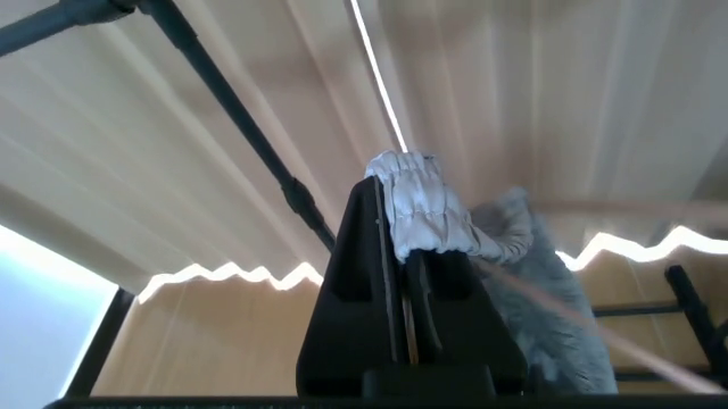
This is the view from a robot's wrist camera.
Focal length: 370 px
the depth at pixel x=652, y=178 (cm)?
The depth is 70.9 centimeters.
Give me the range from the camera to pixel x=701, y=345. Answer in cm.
92.8 centimeters from the camera.
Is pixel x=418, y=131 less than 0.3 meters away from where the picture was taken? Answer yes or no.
no
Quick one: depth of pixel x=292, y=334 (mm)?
About 1231 millimeters from the camera.
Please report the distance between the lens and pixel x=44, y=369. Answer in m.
It's about 1.402 meters away.
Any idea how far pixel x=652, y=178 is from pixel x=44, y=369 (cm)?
202.9 centimeters
